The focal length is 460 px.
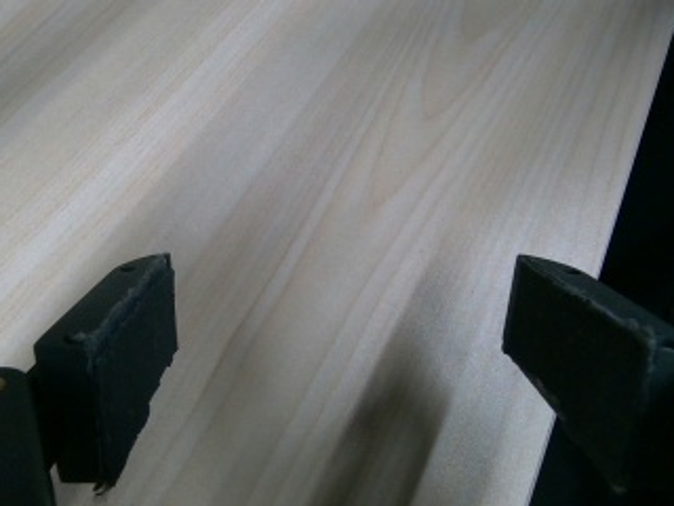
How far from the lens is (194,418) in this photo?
0.12 m

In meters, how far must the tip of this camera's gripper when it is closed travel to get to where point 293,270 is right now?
0.03

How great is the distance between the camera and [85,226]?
13.2 centimetres

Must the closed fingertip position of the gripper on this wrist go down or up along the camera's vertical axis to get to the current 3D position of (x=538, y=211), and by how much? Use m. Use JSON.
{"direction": "up", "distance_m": 0.021}

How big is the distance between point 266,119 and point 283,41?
1.42 inches

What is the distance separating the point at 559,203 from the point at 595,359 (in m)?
0.09

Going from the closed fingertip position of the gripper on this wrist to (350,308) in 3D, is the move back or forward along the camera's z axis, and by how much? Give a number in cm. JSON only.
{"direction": "forward", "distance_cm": 1.8}

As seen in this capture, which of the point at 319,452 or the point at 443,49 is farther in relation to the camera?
the point at 443,49

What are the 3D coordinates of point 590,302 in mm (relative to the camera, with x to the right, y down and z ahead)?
(41, 8, 78)

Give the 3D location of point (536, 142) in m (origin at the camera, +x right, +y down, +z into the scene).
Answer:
(0.068, -0.038, 0.161)

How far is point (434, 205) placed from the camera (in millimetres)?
148

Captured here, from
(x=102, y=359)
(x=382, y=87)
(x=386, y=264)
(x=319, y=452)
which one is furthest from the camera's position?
(x=382, y=87)

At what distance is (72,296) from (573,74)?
18.7 cm

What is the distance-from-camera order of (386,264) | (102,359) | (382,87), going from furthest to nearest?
(382,87)
(386,264)
(102,359)

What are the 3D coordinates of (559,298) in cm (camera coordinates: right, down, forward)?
(3.9, 0.8, 8.4)

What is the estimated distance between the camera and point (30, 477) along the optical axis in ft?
0.15

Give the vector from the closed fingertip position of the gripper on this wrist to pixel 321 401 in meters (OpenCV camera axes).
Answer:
(-0.005, 0.032, 0.007)

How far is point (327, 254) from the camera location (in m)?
0.14

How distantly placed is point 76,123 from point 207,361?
0.303 feet

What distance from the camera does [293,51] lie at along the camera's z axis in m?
0.17

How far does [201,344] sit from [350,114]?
0.09 meters

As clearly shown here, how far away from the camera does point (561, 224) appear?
150 mm

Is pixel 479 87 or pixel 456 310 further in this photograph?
pixel 479 87

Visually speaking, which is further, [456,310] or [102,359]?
[456,310]

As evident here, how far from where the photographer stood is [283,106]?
0.16m

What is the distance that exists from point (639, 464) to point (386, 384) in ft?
0.21

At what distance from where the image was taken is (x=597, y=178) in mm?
158
